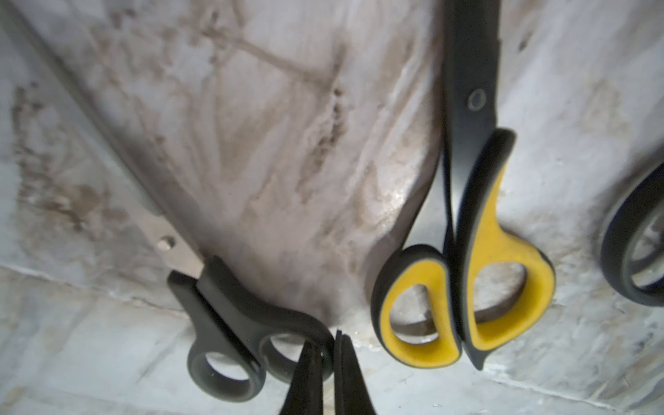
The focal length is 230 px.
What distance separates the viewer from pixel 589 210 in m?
0.078

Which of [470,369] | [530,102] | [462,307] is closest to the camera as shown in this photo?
[530,102]

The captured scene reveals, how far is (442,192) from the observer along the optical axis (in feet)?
0.240

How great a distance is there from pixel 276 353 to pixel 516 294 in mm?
100

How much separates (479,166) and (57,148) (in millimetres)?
120

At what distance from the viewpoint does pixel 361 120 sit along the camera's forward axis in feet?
0.210

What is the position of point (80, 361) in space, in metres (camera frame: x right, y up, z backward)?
(-0.113, -0.063, -0.106)

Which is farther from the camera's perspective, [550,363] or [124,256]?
[550,363]

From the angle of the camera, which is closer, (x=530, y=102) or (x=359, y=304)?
(x=530, y=102)

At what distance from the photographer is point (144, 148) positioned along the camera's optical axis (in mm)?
66

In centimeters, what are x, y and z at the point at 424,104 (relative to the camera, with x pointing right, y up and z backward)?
(2.6, 2.7, -6.3)

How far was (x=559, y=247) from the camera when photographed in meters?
0.084

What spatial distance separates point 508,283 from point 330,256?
7.2 cm

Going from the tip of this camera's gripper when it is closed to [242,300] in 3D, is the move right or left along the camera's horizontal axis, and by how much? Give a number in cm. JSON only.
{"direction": "left", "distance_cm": 3.1}

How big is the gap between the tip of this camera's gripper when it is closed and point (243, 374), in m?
0.048

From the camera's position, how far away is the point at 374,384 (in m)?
0.119

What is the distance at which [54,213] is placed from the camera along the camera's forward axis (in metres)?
0.074

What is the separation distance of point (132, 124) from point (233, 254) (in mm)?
45

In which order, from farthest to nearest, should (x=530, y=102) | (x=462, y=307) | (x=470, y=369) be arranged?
1. (x=470, y=369)
2. (x=462, y=307)
3. (x=530, y=102)

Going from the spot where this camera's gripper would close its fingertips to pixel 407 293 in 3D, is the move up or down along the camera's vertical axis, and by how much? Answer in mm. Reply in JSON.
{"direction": "up", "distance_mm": 20}

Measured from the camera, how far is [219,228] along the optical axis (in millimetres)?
77

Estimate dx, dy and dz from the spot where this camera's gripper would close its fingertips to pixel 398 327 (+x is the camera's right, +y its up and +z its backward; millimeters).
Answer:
(30, 4, -5)

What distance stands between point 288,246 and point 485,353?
3.64 inches

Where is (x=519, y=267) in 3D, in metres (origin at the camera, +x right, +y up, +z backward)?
(0.072, -0.019, -0.088)

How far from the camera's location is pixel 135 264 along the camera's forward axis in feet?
0.273

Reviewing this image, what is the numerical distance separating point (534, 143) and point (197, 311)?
11.9cm

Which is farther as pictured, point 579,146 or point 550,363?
point 550,363
